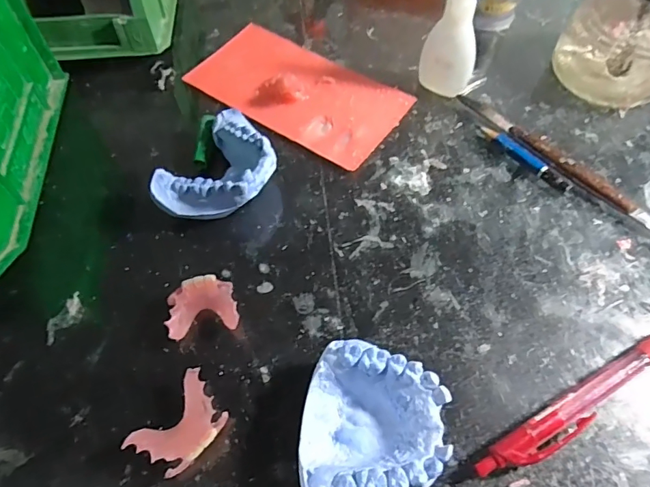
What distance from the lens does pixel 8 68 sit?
267mm

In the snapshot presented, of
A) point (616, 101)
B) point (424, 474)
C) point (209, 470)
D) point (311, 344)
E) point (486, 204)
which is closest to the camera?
point (424, 474)

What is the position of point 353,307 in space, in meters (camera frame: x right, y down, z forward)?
(0.015, 0.034, 0.242)

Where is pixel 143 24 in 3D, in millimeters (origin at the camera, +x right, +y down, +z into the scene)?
(-119, -143, 304)

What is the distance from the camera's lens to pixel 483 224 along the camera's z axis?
0.267 metres

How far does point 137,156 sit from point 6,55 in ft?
0.285

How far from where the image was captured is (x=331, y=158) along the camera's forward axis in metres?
0.290

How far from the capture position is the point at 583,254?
0.255 metres

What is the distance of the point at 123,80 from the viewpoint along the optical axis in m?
0.333

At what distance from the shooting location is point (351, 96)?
1.031 ft

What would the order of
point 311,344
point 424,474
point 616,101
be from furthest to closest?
1. point 616,101
2. point 311,344
3. point 424,474

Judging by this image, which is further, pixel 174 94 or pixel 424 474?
pixel 174 94

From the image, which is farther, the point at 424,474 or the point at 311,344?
the point at 311,344

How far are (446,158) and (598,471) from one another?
182 millimetres

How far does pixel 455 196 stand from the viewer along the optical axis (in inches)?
10.89

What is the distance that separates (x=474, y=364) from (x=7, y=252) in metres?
0.247

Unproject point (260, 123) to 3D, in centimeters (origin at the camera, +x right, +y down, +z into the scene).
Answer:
(-4.2, -7.9, 30.5)

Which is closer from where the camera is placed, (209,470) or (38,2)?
(209,470)

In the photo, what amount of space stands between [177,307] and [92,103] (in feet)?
0.589

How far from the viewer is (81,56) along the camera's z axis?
0.315 metres

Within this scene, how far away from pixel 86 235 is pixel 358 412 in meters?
0.180

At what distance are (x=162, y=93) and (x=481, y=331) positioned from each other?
260 mm

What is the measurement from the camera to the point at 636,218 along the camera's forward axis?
262 millimetres
